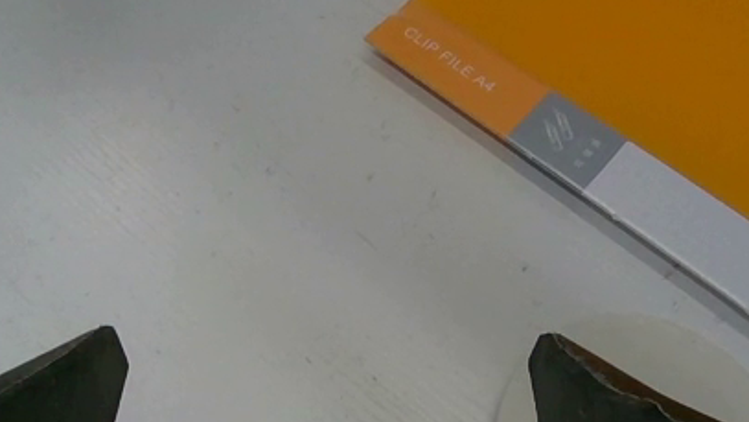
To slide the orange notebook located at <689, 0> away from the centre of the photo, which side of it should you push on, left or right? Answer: left
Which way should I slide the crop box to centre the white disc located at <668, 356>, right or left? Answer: right
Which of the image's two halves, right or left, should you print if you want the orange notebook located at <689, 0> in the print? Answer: right
